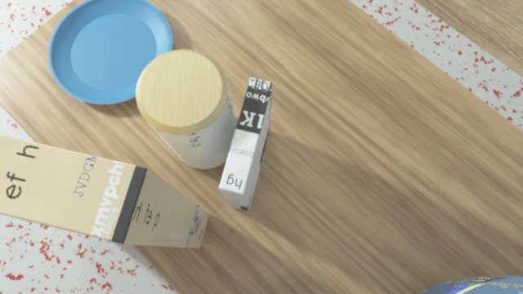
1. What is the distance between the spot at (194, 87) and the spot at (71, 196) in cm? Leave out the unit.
12.4
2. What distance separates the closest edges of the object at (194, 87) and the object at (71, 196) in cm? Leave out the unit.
3.9
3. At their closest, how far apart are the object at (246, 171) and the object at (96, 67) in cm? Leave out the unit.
10.8
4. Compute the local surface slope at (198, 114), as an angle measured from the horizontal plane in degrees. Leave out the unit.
0
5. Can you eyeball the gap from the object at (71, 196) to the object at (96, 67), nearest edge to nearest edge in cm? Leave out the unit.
8.2
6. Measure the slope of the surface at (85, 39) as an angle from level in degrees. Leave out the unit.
0
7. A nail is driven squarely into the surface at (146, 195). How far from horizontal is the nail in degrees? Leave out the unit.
0
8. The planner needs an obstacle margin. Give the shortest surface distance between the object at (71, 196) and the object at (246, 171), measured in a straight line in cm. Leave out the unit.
2.2
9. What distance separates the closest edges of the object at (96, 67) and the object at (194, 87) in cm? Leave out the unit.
4.4
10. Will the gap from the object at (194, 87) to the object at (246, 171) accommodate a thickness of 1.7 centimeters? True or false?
false
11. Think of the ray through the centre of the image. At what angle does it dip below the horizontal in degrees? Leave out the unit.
74
